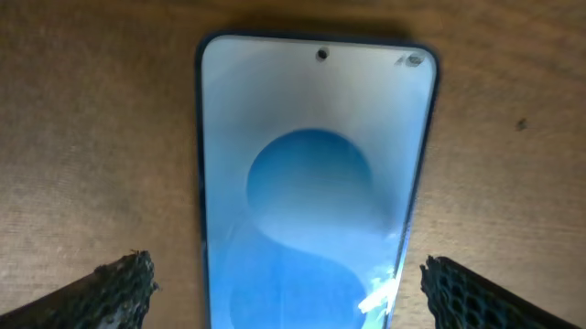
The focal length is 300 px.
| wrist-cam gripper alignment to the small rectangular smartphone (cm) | 1 to the right, then 5 up |
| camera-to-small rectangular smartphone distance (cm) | 10 |
